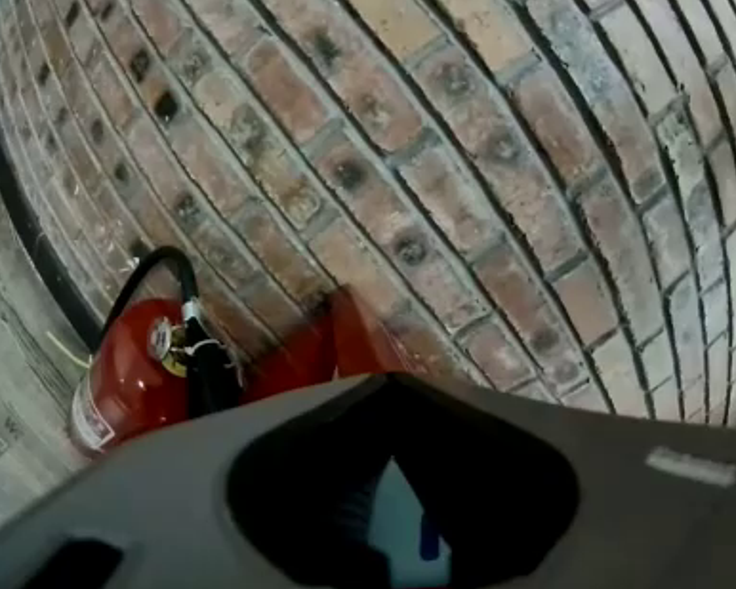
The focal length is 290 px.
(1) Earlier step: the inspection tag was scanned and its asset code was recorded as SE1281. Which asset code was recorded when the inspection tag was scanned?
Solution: The recorded asset code was SE1281.
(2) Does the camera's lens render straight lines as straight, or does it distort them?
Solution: The lens distorts straight lines, making them appear visibly curved.
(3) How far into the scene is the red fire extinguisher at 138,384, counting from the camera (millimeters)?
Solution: 222 mm.
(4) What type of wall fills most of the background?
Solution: A brick wall
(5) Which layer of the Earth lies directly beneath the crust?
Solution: The mantle
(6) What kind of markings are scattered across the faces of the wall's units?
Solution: Dark, roundish spots
